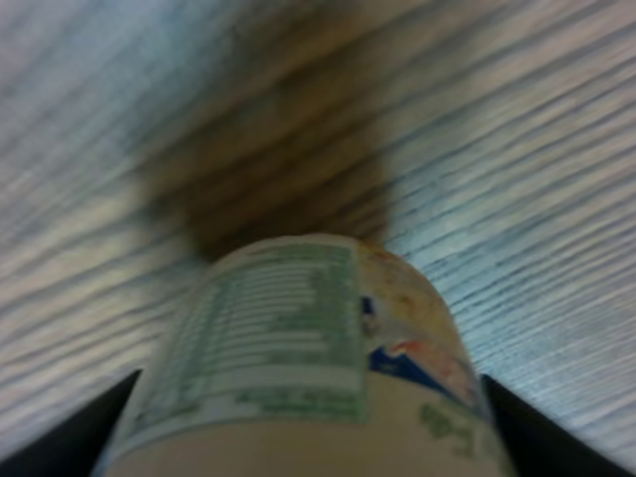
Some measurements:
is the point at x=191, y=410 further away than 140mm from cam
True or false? False.
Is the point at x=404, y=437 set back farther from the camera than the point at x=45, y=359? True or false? False.
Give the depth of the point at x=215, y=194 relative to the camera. ~114mm.
